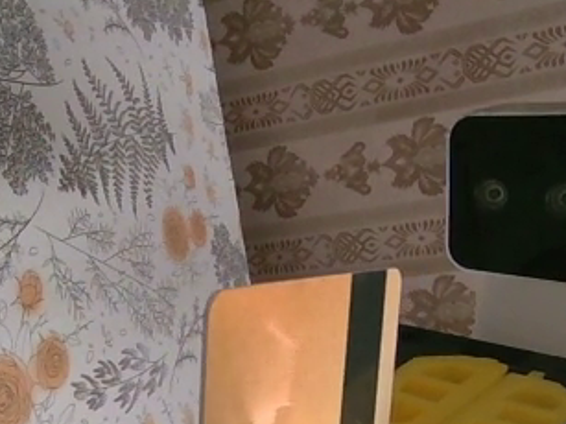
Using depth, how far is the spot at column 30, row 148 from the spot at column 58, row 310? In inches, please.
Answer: Around 3.3 inches, point to point.
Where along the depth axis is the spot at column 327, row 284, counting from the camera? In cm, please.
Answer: The camera is 9.8 centimeters from the spot at column 327, row 284.
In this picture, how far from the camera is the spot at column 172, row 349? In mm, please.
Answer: Roughly 480 millimeters.
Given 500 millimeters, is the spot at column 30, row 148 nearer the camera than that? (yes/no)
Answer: yes
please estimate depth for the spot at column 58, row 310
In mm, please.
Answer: Estimated at 364 millimeters.
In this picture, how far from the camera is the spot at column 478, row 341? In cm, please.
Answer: It's roughly 19.1 centimeters from the lens.
